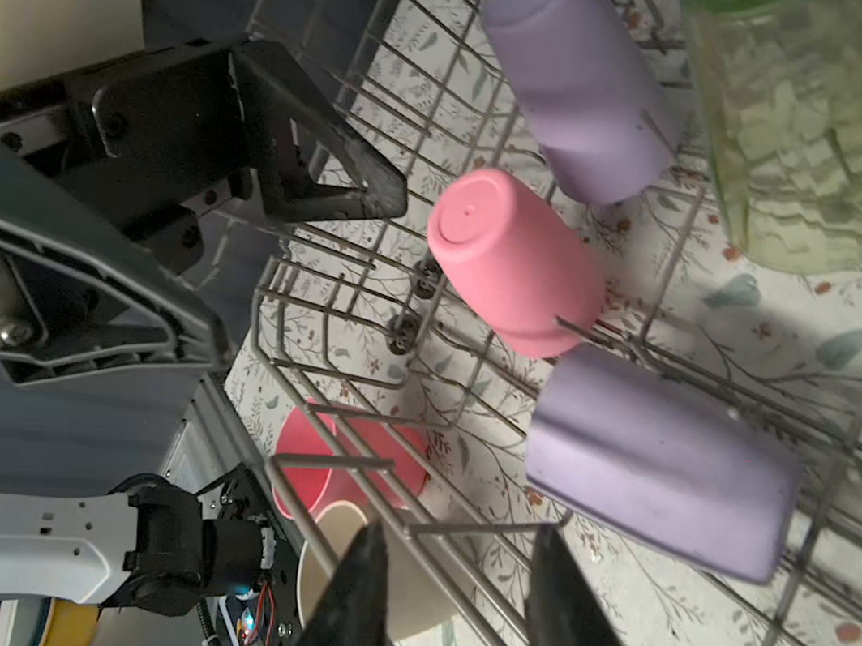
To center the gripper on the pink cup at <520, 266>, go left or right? right
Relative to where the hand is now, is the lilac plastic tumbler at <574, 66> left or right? right
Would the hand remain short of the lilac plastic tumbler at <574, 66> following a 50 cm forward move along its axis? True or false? false
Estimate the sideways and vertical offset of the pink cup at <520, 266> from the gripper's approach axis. 28 mm right and 48 mm down
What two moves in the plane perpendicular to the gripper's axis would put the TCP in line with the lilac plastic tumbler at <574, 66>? 55 mm right and 40 mm up
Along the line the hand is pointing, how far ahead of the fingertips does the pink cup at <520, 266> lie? 187 mm
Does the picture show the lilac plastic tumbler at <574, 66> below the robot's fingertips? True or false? false
